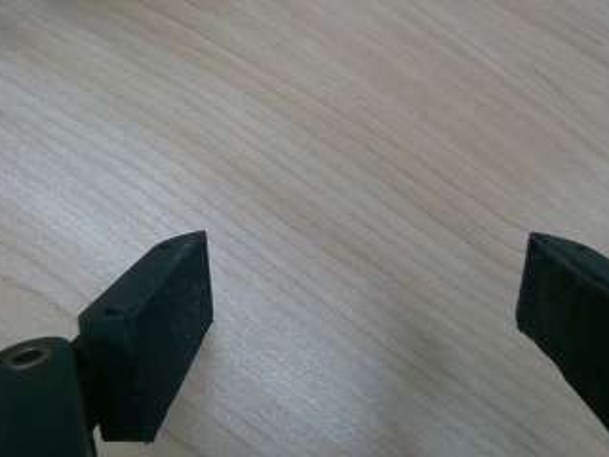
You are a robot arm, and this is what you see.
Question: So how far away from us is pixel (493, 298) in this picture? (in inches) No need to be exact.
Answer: 5 inches

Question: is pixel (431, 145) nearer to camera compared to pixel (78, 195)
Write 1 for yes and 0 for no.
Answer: 0

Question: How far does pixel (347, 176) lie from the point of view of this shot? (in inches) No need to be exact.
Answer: 6 inches

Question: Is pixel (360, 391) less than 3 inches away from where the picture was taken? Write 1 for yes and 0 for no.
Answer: 0

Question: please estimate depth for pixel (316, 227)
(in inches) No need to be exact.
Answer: 5 inches

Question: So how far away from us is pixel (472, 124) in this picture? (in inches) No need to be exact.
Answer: 7 inches

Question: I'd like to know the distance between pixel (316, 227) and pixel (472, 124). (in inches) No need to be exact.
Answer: 3 inches

